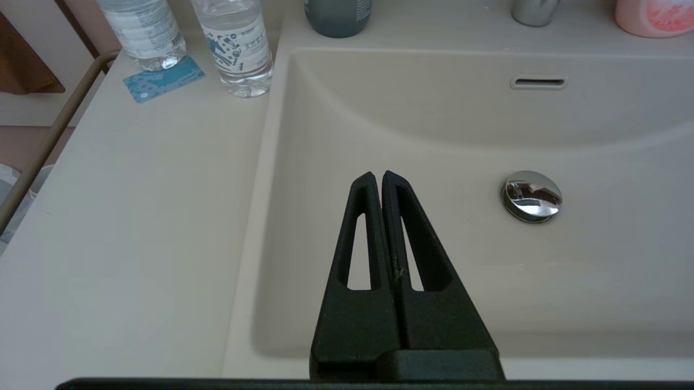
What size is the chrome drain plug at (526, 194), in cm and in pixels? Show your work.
Real size ≈ 6.7 cm
Edge pixels: (505, 184), (558, 210)
Size in pixels = sqrt((558 - 505)^2 + (210 - 184)^2) = 59 px
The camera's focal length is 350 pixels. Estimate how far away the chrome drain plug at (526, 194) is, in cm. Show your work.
Depth = focal length * real size / size in pixels = 350 * 6.7 / 59 = 39.7 cm
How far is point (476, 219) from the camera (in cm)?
41.4
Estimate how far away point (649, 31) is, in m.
0.397
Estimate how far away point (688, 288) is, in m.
0.351
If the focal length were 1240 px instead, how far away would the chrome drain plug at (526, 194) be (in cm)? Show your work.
Depth = focal length * real size / size in pixels = 1240 * 6.7 / 59 = 140.8 cm
